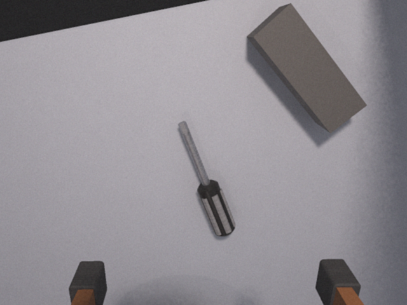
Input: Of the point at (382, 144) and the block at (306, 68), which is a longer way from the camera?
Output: the point at (382, 144)
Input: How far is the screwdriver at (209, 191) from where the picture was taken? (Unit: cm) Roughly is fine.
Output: 32 centimetres
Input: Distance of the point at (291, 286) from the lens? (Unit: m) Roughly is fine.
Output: 0.38 metres
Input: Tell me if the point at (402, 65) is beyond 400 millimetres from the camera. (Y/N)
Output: N
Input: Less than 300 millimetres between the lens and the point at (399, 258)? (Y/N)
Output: N
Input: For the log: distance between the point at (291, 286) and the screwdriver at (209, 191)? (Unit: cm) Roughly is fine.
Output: 16 centimetres
